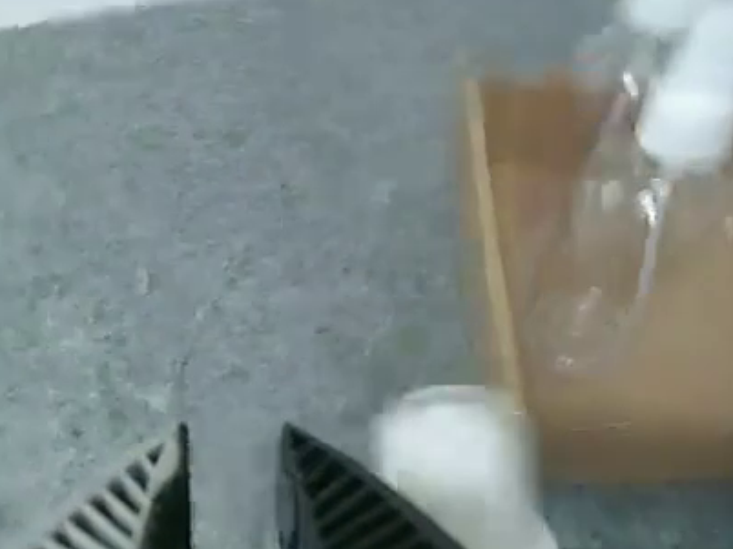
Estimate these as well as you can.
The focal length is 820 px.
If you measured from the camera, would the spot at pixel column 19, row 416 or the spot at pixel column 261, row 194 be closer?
The spot at pixel column 19, row 416.
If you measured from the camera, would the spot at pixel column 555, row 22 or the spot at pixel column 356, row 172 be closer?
The spot at pixel column 356, row 172.
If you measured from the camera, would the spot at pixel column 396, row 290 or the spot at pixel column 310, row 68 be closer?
The spot at pixel column 396, row 290.
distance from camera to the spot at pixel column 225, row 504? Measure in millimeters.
264 mm.
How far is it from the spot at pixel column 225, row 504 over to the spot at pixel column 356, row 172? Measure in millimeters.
148 mm.
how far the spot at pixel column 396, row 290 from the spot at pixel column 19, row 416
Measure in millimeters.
145 mm.
